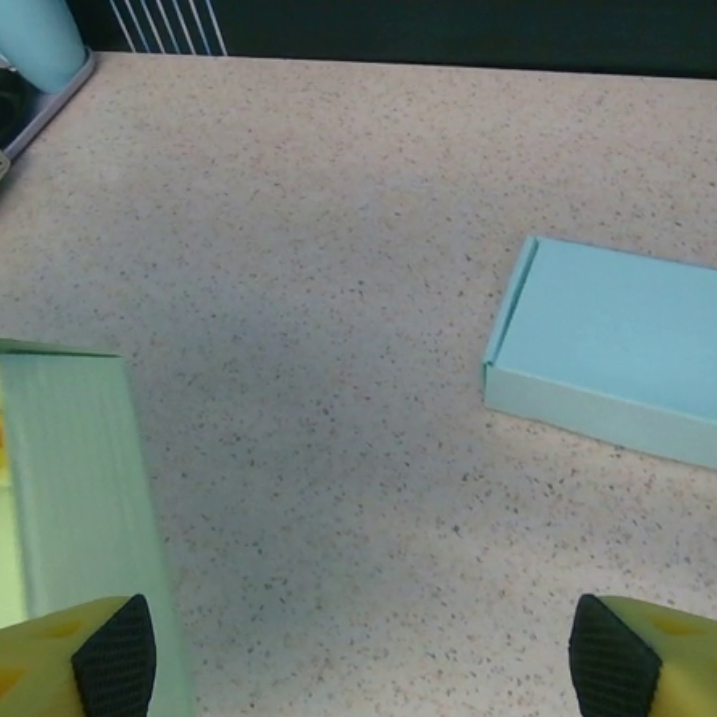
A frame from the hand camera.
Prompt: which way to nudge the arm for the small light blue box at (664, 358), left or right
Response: right

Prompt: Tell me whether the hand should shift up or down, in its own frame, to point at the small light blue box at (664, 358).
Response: down

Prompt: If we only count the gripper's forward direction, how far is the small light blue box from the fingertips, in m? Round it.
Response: about 0.24 m

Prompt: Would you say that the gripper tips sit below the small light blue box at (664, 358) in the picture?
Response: yes

